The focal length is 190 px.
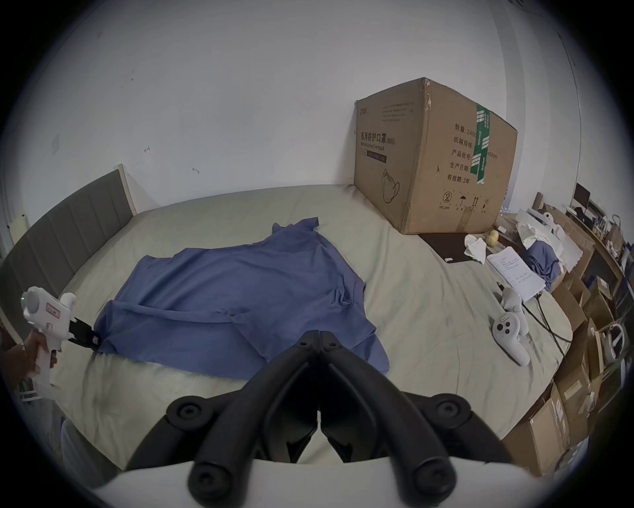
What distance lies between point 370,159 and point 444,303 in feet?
2.240

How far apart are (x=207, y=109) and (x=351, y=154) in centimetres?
85.1

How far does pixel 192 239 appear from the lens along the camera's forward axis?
0.548 metres

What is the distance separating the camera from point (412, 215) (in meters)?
0.535

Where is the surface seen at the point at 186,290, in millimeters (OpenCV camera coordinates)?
(-300, 82, 362)

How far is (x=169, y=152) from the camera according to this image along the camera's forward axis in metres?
0.768

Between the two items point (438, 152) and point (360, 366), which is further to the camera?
point (438, 152)

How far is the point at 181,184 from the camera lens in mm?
898

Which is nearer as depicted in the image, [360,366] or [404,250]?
[360,366]

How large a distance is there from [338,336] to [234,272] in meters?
0.282

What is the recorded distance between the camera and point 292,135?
866 mm

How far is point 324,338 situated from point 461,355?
318mm

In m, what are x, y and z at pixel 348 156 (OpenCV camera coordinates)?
(0.184, -0.558, 0.973)

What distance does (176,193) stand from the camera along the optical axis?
917mm

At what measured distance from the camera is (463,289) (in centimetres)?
36.0

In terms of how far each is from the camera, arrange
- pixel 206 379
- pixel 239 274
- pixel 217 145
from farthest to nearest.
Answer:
pixel 217 145, pixel 239 274, pixel 206 379

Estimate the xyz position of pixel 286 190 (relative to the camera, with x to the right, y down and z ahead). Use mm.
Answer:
(-158, -337, 941)

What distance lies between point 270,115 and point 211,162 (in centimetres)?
41.7

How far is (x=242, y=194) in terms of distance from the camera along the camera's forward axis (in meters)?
0.905

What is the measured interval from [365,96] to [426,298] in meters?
1.038

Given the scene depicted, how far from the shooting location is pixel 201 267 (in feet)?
1.415

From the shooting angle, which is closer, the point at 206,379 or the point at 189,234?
the point at 206,379

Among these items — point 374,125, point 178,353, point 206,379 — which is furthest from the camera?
point 374,125
